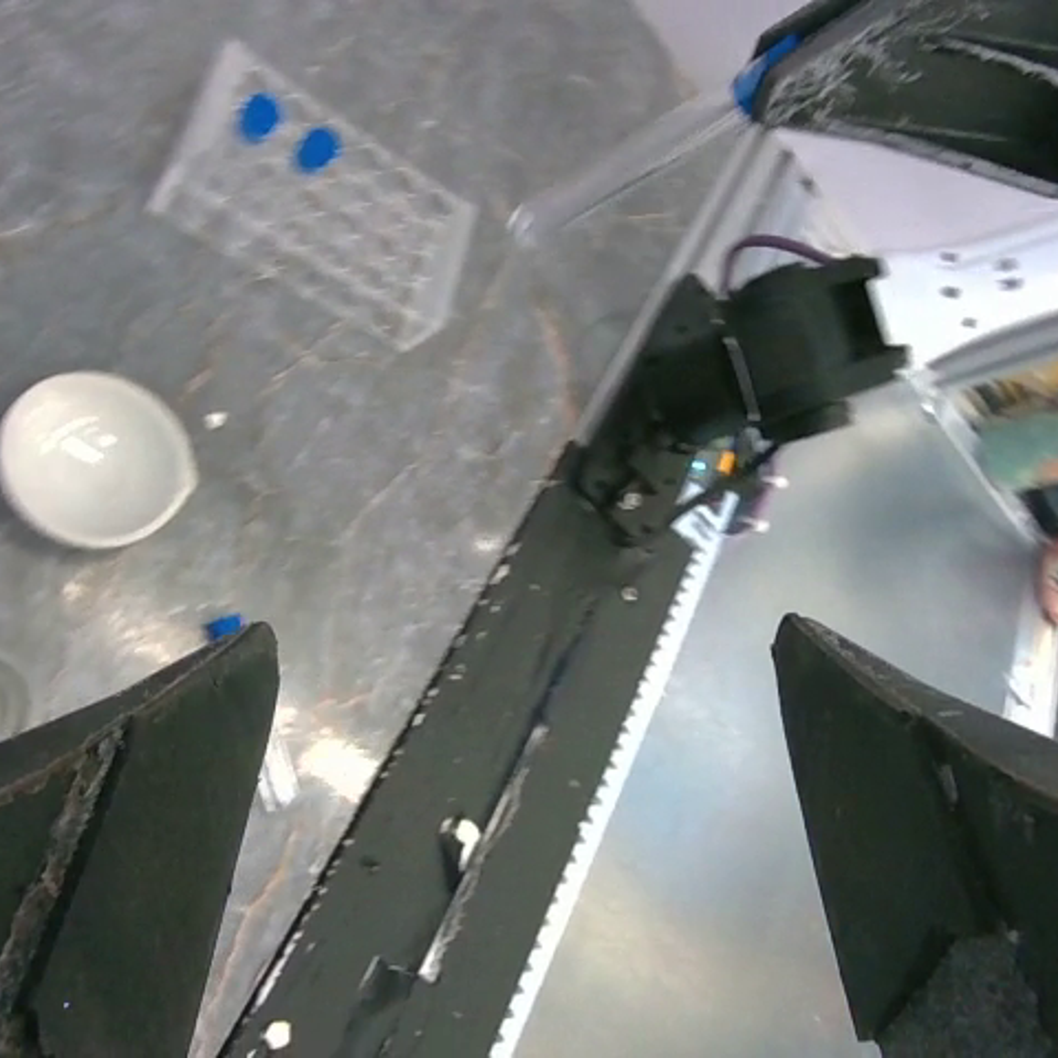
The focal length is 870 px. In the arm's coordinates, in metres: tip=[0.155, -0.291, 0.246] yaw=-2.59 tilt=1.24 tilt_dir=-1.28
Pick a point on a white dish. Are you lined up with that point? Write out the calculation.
White dish: at (93, 457)
Going straight down, the gripper lands at: (163, 716)
Error right in the image ≈ -0.039 m
Error up in the image ≈ 0.092 m
Image right, in the arm's axes = (cos(yaw), sin(yaw)) = (cos(-2.59), sin(-2.59)) = (-0.852, -0.524)
Image up, in the arm's axes = (-sin(yaw), cos(yaw)) = (0.524, -0.852)
Move = error right * image right + error up * image up = -0.039 * (-0.852, -0.524) + 0.092 * (0.524, -0.852) = (0.081, -0.058) m
New position = tip + move = (0.155, -0.291) + (0.081, -0.058) = (0.236, -0.349) m
Distance to move = sqrt(0.081^2 + (-0.058)^2) = 0.100 m
Lined up (within 0.02 m)? 0.100 >= 0.02, so no
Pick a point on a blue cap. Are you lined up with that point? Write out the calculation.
Blue cap: at (318, 148)
Going straight down, the gripper lands at: (163, 716)
Error right in the image ≈ 0.011 m
Error up in the image ≈ 0.206 m
Image right, in the arm's axes = (cos(yaw), sin(yaw)) = (cos(-2.59), sin(-2.59)) = (-0.852, -0.524)
Image up, in the arm's axes = (-sin(yaw), cos(yaw)) = (0.524, -0.852)
Move = error right * image right + error up * image up = 0.011 * (-0.852, -0.524) + 0.206 * (0.524, -0.852) = (0.099, -0.181) m
New position = tip + move = (0.155, -0.291) + (0.099, -0.181) = (0.254, -0.472) m
Distance to move = sqrt(0.099^2 + (-0.181)^2) = 0.206 m
Lined up (within 0.02 m)? 0.206 >= 0.02, so no
